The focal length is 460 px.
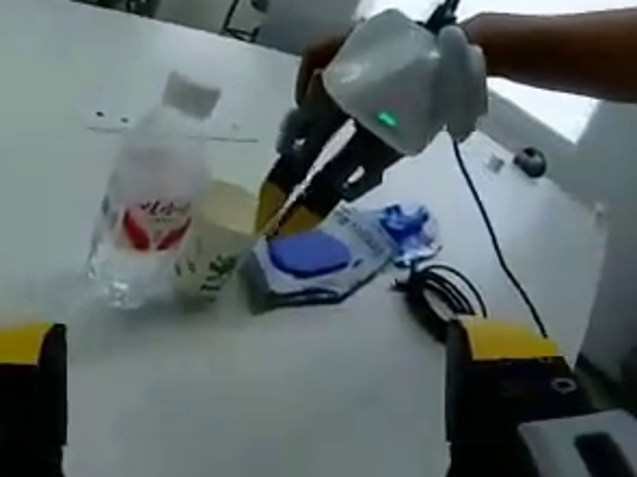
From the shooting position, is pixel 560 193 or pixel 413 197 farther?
pixel 560 193

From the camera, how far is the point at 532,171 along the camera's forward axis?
5.485 feet

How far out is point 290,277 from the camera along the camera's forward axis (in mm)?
438

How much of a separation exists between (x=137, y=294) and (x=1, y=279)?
10.0 cm

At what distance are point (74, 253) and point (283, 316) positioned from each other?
18.3 centimetres

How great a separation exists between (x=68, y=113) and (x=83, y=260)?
0.250m

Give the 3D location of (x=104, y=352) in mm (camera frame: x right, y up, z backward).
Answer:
(-136, -82, -272)

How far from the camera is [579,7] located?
2012 mm

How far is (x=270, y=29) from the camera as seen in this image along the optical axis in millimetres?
1703

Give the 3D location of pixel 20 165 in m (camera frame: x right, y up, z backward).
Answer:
(-0.277, 0.056, -0.357)

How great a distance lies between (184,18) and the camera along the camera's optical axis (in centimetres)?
321.9

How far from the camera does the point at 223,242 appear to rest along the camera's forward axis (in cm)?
32.5

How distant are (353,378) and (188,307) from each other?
0.481 feet

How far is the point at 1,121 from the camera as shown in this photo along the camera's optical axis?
1.256ft

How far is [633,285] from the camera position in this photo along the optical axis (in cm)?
206.5

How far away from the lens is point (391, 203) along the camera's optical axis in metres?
0.735

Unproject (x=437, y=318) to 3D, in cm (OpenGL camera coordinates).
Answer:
(12.8, -9.0, -48.0)

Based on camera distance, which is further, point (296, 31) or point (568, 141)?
point (568, 141)

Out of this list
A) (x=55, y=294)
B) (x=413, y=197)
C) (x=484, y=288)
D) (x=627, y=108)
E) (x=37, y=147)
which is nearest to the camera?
(x=55, y=294)

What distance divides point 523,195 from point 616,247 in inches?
50.75

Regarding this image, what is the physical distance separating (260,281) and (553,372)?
0.325 metres

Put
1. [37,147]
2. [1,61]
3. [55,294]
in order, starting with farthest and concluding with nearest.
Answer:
[1,61] > [37,147] > [55,294]

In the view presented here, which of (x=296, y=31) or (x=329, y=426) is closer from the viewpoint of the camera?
(x=329, y=426)
